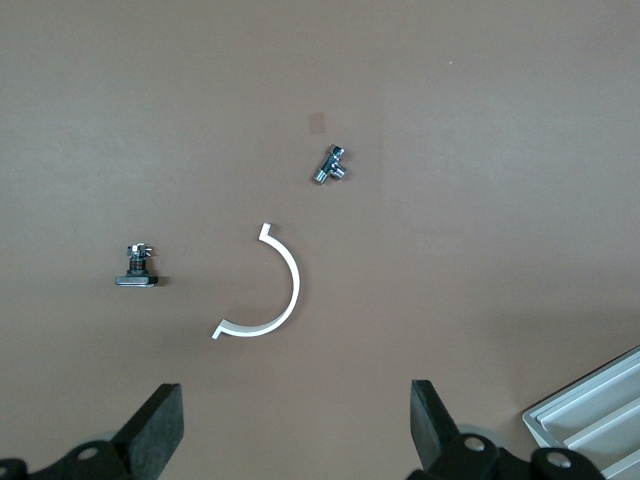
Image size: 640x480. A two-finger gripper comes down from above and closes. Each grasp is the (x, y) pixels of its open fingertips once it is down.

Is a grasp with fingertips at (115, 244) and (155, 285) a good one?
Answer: No

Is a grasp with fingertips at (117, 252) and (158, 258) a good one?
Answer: Yes

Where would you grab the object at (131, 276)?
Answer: [[129, 238], [150, 292]]

